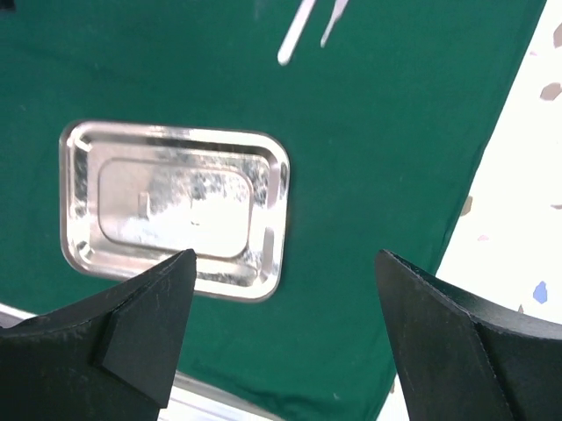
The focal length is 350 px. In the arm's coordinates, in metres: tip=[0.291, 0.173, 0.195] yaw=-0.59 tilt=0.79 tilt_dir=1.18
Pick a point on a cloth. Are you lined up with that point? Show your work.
Cloth: pixel (383, 114)
Spot straight below the gripper: (325, 215)
Offset right in the image ≈ 0.051 m
Offset up in the image ≈ 0.092 m
Image right, in the arm's axes = (cos(yaw), sin(yaw)) = (cos(-0.59), sin(-0.59)) = (0.831, -0.556)
Image up, in the arm's axes = (-sin(yaw), cos(yaw)) = (0.556, 0.831)
Move = offset right * image right + offset up * image up = 0.051 * (0.831, -0.556) + 0.092 * (0.556, 0.831) = (0.094, 0.048) m
Target = tip + move = (0.291, 0.173) + (0.094, 0.048) = (0.385, 0.221) m
Length of the move = sqrt(0.094^2 + 0.048^2) = 0.106 m
Lined up (within 0.02 m)? 0.106 >= 0.02, so no
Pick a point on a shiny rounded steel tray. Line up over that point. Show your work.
Shiny rounded steel tray: pixel (151, 192)
Spot straight below the gripper: (325, 215)
Offset right in the image ≈ -0.180 m
Offset up in the image ≈ 0.020 m
Image right, in the arm's axes = (cos(yaw), sin(yaw)) = (cos(-0.59), sin(-0.59)) = (0.831, -0.556)
Image up, in the arm's axes = (-sin(yaw), cos(yaw)) = (0.556, 0.831)
Move = offset right * image right + offset up * image up = -0.180 * (0.831, -0.556) + 0.020 * (0.556, 0.831) = (-0.138, 0.117) m
Target = tip + move = (0.291, 0.173) + (-0.138, 0.117) = (0.153, 0.290) m
Length of the move = sqrt((-0.138)^2 + 0.117^2) = 0.181 m
Lined up before moving (within 0.02 m)? 0.181 >= 0.02, so no
